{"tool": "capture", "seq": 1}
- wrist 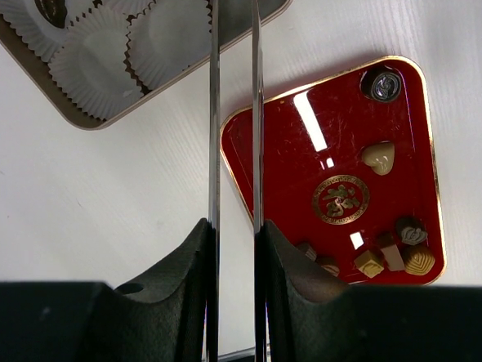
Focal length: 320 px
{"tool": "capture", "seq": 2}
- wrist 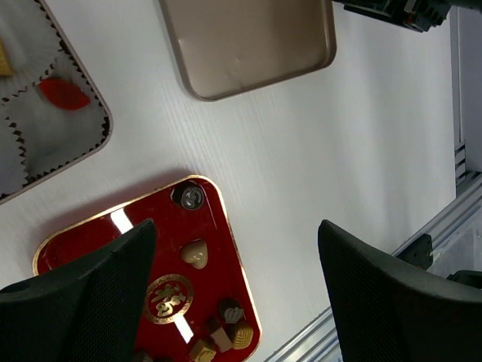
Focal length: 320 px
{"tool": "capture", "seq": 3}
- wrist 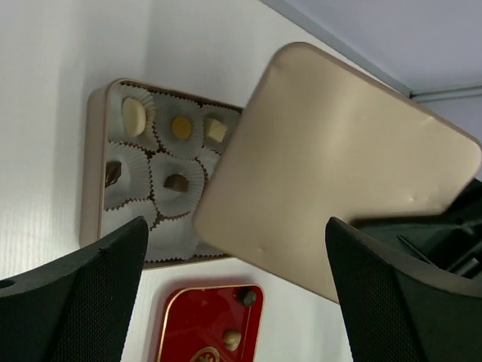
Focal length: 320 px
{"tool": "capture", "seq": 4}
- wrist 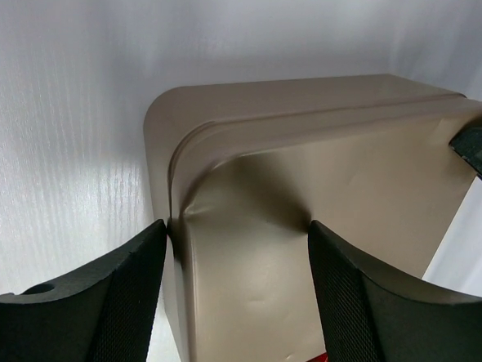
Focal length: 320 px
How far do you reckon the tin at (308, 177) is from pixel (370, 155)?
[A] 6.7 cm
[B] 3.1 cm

[B] 3.1 cm

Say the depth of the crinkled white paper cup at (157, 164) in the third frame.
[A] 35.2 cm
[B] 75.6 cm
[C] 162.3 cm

[A] 35.2 cm

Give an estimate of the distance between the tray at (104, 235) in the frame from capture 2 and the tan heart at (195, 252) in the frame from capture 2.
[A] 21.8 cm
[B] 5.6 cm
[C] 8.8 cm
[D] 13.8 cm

[C] 8.8 cm

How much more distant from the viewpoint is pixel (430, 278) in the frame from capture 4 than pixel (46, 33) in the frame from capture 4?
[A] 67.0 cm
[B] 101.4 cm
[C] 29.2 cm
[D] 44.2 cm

[C] 29.2 cm

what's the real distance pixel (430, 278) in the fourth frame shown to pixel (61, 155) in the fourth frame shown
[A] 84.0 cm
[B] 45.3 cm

[B] 45.3 cm

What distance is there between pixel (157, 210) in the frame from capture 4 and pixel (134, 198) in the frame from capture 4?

1.8 cm

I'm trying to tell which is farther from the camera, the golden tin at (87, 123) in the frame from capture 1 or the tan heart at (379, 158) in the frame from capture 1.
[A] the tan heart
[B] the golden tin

[A] the tan heart

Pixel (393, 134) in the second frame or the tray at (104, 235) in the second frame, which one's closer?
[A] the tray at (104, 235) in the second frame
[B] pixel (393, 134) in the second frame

[A] the tray at (104, 235) in the second frame

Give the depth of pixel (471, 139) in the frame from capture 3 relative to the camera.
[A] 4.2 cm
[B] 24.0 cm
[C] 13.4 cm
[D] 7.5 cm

[B] 24.0 cm

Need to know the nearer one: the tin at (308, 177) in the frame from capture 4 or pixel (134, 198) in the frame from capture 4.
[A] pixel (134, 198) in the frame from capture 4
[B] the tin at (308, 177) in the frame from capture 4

[B] the tin at (308, 177) in the frame from capture 4

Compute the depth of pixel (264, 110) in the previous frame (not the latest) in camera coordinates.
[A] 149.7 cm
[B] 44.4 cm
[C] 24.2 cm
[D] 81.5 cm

[C] 24.2 cm

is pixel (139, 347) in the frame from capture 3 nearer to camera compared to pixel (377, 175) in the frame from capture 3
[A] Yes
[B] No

[B] No

